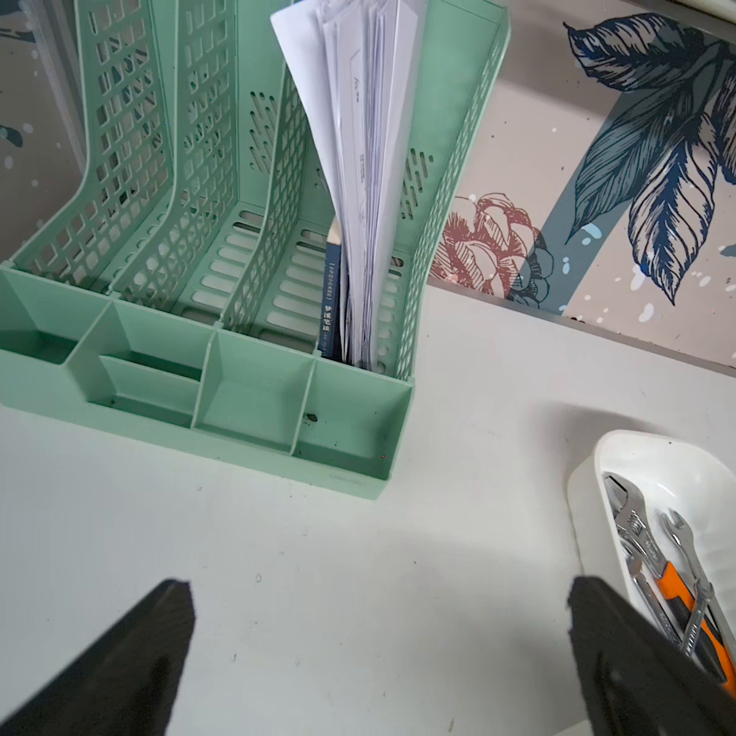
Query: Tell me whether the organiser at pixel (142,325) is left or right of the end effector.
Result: left
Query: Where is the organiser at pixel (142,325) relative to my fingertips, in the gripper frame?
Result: left 0.195 m, down 0.041 m and forward 0.250 m
